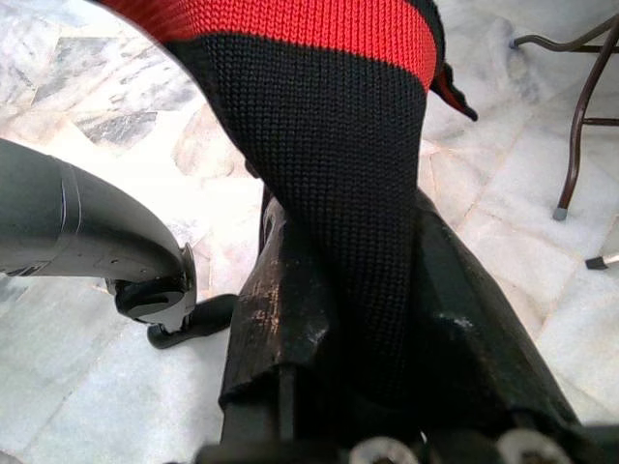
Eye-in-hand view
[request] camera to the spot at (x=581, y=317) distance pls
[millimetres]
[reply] 748 mm
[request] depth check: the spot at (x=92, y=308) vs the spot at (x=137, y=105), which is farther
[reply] The spot at (x=137, y=105)
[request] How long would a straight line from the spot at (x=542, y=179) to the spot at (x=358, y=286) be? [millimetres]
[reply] 969 mm
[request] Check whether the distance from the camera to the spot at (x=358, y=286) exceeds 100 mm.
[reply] No
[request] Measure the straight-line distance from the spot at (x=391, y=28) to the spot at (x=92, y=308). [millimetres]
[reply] 868 mm
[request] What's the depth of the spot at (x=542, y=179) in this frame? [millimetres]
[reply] 872 mm
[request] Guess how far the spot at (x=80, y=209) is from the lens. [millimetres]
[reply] 298 mm
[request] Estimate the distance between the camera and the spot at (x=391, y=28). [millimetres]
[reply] 65 mm
